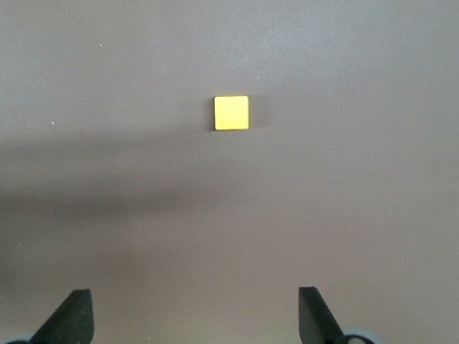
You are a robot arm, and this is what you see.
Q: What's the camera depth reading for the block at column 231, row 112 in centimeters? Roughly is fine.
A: 54 cm
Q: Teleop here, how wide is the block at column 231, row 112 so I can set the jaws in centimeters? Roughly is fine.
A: 5 cm
